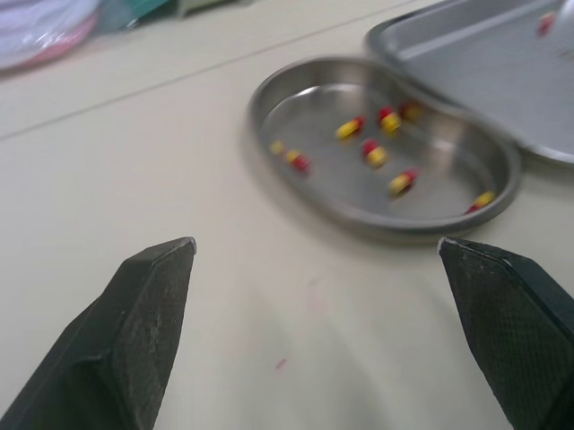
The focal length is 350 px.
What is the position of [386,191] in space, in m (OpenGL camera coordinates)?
(0.056, 0.015, -0.204)

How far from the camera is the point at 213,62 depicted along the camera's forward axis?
0.326 metres

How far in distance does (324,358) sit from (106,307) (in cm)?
10.5

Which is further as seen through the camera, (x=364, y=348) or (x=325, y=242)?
(x=325, y=242)

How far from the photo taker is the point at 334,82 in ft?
0.892

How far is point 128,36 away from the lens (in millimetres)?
384

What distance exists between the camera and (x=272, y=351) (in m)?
0.149

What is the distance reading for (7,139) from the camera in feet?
0.891

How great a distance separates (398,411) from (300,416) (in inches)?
1.44

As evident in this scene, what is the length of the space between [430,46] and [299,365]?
299 mm

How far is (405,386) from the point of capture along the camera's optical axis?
135 millimetres

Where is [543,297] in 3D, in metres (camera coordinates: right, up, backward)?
(0.047, -0.015, -0.065)

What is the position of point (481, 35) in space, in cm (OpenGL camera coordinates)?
(17.8, 16.9, -32.3)

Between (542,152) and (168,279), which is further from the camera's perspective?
(542,152)

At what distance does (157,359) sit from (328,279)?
0.350ft

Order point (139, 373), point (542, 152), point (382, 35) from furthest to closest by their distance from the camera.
1. point (382, 35)
2. point (542, 152)
3. point (139, 373)

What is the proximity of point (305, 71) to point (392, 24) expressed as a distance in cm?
9.5

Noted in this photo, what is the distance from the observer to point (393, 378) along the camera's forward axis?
0.453ft

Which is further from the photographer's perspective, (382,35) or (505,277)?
(382,35)

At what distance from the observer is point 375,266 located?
0.171m

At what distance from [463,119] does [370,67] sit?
0.273 feet

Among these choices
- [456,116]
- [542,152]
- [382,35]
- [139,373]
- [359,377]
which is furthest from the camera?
[382,35]

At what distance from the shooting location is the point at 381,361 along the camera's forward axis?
0.143m
